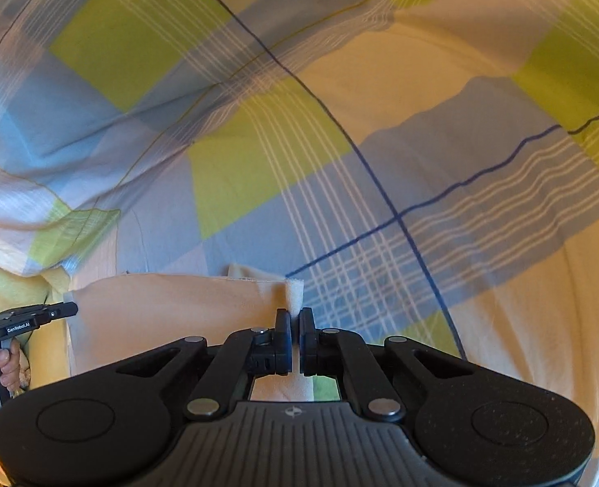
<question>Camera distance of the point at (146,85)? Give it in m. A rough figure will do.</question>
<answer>about 0.27 m</answer>
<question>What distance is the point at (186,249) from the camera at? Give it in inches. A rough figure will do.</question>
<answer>about 12 in</answer>
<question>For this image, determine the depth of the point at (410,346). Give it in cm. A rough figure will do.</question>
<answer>about 8 cm</answer>
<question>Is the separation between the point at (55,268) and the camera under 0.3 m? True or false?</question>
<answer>false</answer>
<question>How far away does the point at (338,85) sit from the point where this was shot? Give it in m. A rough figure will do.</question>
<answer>about 0.26 m</answer>
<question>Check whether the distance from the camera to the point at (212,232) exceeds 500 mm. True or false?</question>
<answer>false</answer>
